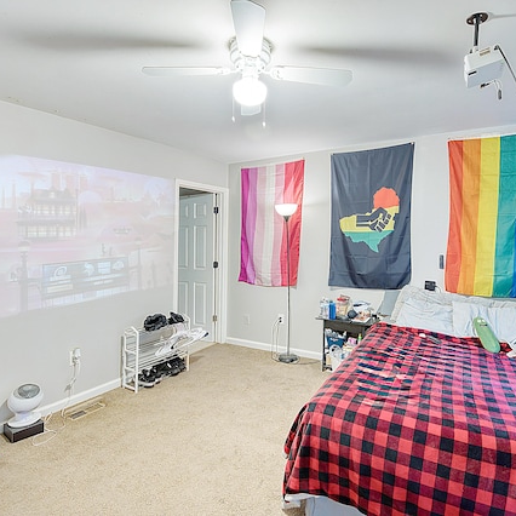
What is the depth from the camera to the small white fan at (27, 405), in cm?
242.0
